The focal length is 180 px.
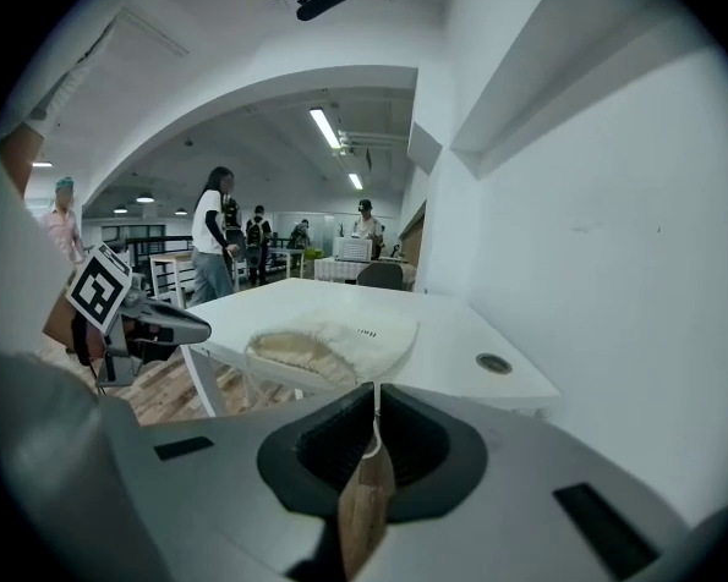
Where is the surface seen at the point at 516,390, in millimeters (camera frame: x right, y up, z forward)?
(246, -164, 220)

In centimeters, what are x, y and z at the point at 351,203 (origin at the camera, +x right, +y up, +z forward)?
(-41.8, 281.8, 559.8)

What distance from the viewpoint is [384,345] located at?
1.142 feet

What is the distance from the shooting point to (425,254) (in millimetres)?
989

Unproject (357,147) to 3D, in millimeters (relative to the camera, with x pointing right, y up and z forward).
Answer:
(-154, 2725, 2971)

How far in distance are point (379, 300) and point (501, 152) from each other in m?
0.755

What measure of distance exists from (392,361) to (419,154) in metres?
1.213

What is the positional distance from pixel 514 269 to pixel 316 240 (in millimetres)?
6034

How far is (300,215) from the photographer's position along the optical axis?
5.702 m

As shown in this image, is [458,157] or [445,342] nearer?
[445,342]

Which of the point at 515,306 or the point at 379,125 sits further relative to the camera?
the point at 379,125

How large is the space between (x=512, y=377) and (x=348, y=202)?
20.277 ft

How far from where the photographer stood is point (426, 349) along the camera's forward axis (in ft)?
1.156

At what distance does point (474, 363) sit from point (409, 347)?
13.1 centimetres

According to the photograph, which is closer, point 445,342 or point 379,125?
point 445,342

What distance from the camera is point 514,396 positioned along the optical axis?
20.8cm

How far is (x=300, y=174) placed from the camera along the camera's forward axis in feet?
17.798

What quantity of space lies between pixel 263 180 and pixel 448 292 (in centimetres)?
717.7

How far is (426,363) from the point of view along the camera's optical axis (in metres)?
0.302

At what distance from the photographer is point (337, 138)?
2.843 m

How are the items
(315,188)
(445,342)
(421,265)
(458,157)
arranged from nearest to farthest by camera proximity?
(445,342) → (458,157) → (421,265) → (315,188)

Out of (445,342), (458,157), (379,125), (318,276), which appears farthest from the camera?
(379,125)

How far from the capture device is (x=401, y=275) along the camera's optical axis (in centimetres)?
174.7
